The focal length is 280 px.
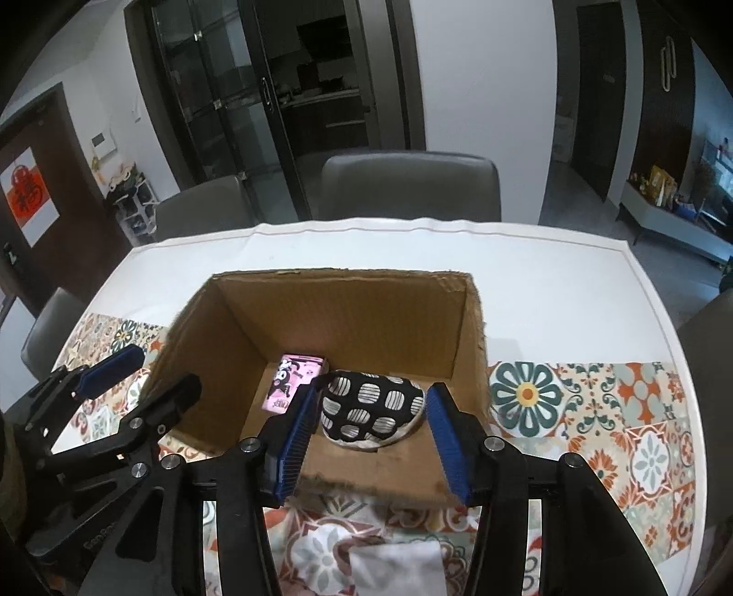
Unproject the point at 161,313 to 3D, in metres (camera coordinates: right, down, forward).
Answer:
(-0.415, -0.004, 0.450)

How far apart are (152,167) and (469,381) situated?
7.133 feet

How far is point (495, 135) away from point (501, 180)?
0.23 meters

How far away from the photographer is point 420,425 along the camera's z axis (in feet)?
0.85

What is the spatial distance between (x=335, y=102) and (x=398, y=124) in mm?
2042

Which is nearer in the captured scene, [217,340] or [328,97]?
[217,340]

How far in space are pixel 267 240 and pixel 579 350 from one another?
576 millimetres

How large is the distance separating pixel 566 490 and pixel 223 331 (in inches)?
11.24

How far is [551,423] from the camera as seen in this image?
0.788ft

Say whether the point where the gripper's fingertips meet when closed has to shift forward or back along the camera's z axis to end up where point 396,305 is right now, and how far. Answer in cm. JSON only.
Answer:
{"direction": "forward", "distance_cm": 8.8}

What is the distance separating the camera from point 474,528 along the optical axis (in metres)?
0.19

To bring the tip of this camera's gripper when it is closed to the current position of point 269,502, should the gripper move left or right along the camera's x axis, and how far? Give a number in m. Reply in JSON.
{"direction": "left", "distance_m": 0.029}

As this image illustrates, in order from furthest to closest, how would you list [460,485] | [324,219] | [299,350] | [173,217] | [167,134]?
[167,134] > [173,217] > [324,219] > [299,350] > [460,485]

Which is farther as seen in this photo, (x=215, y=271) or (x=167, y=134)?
(x=167, y=134)

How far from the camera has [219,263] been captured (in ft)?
1.71

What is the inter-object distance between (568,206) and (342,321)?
2.40 m

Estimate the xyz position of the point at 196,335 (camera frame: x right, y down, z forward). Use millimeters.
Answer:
(-155, 17, 216)

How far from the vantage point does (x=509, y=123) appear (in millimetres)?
886

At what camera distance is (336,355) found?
28.7 centimetres

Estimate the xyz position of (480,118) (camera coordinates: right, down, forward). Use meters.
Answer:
(0.463, -0.828, 0.911)

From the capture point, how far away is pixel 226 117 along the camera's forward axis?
1136 millimetres

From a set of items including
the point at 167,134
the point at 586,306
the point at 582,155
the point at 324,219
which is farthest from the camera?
the point at 582,155

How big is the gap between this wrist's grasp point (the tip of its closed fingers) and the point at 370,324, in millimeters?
114

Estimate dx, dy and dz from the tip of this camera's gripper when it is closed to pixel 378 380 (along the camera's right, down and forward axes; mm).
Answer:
(5, 16, 99)

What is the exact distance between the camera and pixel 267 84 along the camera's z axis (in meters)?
0.97

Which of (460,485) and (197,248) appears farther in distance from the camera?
(197,248)

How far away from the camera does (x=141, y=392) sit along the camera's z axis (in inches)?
6.03
